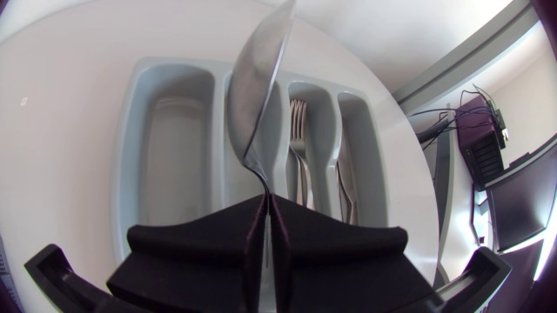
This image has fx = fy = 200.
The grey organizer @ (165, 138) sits 7.5 inches from the camera.
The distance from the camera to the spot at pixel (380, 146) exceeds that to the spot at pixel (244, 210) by 5.9 inches.
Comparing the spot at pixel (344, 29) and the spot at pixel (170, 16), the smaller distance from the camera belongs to the spot at pixel (170, 16).
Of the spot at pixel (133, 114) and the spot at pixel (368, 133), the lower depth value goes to the spot at pixel (133, 114).
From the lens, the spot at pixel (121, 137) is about 4.9 inches away.
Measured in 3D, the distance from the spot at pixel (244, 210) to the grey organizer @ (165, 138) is 6.2 inches.
